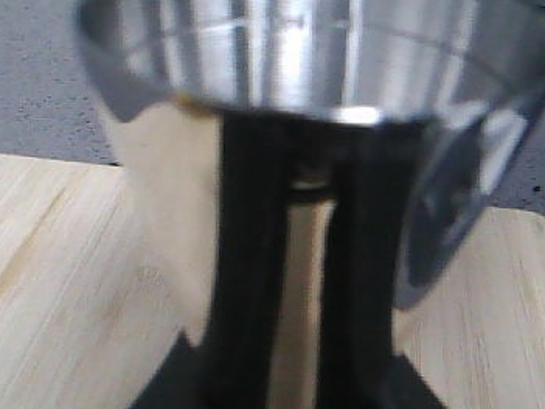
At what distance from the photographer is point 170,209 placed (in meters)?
0.08

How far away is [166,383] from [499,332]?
0.671 ft

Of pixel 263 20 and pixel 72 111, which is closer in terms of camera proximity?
pixel 263 20

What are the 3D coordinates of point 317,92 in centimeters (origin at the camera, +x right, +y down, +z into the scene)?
(0.8, -2.1, 14.2)

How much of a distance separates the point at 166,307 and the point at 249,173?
207 millimetres

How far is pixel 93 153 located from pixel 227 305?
12.68 inches

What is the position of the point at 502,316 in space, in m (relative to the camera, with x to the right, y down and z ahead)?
(0.082, 0.040, 0.276)

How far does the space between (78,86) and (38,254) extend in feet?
0.60

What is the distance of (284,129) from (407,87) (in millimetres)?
75

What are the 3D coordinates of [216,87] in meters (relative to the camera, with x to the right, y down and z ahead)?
(-0.009, -0.018, 0.117)

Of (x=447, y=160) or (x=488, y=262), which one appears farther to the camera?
(x=488, y=262)

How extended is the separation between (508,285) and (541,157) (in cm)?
14.5

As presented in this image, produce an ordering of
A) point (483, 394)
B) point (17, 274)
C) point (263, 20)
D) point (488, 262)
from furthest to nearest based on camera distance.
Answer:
point (488, 262), point (17, 274), point (483, 394), point (263, 20)

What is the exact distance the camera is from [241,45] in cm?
12.7

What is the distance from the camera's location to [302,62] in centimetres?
14.1

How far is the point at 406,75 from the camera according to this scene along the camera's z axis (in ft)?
0.44

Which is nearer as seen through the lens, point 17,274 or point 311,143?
point 311,143

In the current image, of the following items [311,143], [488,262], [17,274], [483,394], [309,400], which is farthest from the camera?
[488,262]

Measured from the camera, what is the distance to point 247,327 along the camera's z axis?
8.1 cm

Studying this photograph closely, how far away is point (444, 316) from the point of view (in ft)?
0.90

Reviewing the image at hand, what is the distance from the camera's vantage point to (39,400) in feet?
0.77

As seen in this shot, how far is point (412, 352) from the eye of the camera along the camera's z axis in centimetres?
25.9

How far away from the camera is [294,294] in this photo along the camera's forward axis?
0.08m
